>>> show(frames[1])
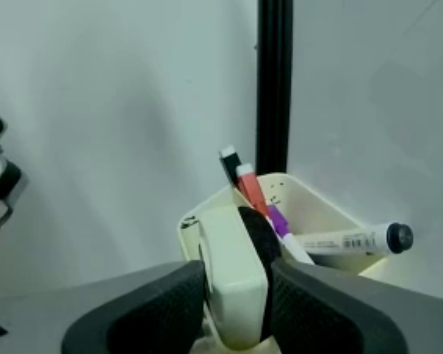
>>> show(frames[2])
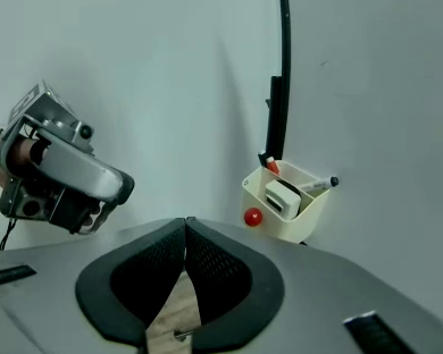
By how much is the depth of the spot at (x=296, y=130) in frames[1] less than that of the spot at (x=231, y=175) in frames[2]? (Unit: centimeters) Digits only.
78.1
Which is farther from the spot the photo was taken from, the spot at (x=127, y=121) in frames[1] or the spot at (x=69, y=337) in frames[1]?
spot at (x=127, y=121) in frames[1]
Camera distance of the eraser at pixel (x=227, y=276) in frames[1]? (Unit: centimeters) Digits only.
10.3
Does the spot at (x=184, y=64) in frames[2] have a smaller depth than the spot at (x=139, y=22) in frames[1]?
No.
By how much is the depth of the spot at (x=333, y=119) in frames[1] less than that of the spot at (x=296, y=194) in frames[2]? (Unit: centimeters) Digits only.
10.1
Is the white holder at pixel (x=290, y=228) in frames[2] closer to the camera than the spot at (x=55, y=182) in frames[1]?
Yes.
